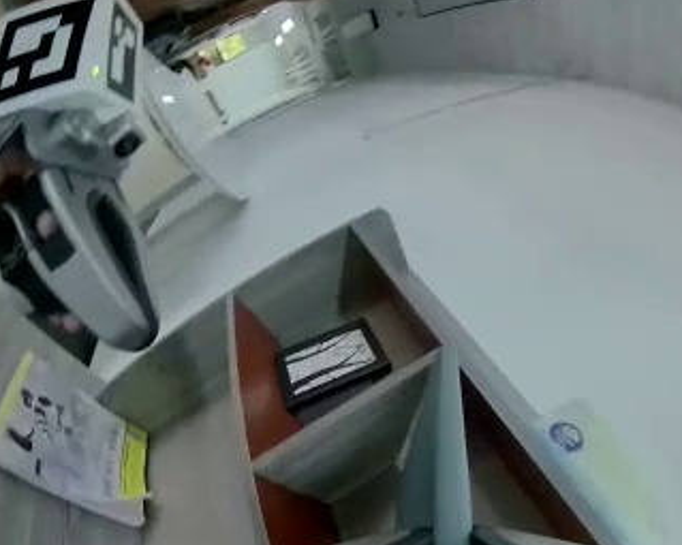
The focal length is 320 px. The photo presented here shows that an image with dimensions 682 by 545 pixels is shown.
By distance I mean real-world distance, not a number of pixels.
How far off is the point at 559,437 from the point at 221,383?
0.557m

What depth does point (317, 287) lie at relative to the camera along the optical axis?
0.559m

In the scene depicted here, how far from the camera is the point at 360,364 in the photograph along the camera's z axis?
17.69 inches

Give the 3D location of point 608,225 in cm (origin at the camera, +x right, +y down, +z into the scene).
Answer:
(47.3, -12.2, 47.9)

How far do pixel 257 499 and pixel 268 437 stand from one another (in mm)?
96

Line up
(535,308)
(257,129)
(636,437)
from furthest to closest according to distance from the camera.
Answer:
(257,129) > (535,308) > (636,437)

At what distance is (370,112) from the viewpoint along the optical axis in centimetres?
195.1

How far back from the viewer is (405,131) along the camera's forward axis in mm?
1356

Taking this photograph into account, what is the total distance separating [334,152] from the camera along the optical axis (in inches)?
57.22

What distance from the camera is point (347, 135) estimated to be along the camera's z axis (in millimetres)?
1626

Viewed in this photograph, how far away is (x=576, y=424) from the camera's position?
0.548 ft

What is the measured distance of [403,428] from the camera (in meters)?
0.294

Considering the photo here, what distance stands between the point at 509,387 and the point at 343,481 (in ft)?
0.743

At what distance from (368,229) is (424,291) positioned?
13.3 cm

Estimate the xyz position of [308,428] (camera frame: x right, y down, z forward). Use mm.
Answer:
(-34, 130, 265)

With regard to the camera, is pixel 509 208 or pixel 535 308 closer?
pixel 535 308

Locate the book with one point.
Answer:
(439,494)

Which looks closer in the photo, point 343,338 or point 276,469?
point 276,469
